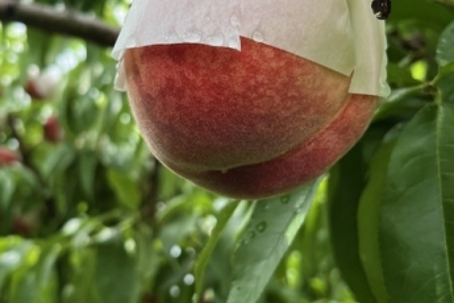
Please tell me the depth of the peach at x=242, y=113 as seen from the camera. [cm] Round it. Approx. 40 cm
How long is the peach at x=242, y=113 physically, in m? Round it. Approx. 0.07 m
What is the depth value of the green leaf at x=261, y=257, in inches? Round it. Approx. 19 in
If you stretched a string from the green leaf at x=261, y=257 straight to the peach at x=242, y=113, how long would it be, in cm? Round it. Approx. 8 cm
